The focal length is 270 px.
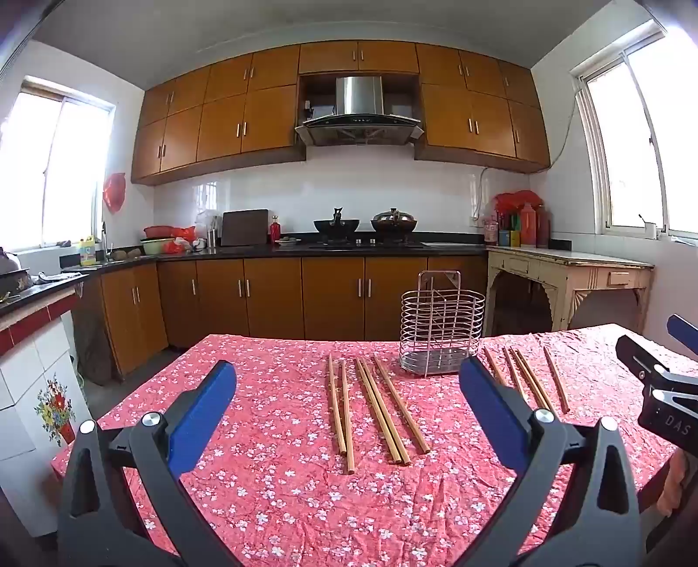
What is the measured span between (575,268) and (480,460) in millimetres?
888

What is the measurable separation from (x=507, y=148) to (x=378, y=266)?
1347 millimetres

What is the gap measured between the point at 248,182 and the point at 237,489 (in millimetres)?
2246

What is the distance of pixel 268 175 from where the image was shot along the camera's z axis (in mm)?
2019

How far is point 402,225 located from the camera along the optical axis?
5.566 ft

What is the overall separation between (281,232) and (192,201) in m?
0.950

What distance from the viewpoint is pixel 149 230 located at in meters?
1.794

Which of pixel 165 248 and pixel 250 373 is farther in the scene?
pixel 165 248

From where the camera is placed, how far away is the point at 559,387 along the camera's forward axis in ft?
1.036

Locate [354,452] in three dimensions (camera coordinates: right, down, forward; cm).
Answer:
(0.6, 18.5, 25.3)

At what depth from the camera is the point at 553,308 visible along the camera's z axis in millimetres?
822

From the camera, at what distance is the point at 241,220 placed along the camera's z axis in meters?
2.024

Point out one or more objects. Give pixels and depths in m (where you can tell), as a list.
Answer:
- wire utensil holder (442, 325)
- red flowered table (279, 480): 0.206 m

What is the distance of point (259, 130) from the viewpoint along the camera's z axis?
1.606 m

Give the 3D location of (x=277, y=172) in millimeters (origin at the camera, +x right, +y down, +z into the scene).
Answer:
(-580, -908, 2013)

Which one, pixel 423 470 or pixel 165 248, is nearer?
pixel 423 470

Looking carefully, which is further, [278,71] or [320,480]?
[278,71]

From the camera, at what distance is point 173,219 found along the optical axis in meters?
2.103
